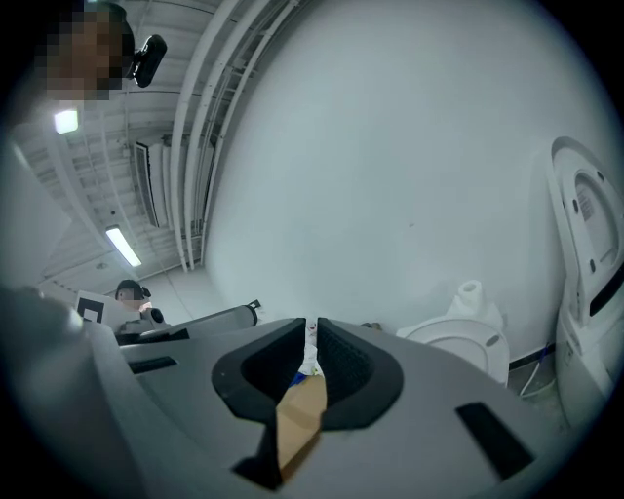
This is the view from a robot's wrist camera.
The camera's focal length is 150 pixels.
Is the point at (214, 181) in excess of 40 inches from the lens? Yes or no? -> Yes.
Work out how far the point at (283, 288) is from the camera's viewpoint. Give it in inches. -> Roughly 47.1 inches.
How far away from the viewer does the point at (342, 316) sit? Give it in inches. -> I'd estimate 34.8 inches.
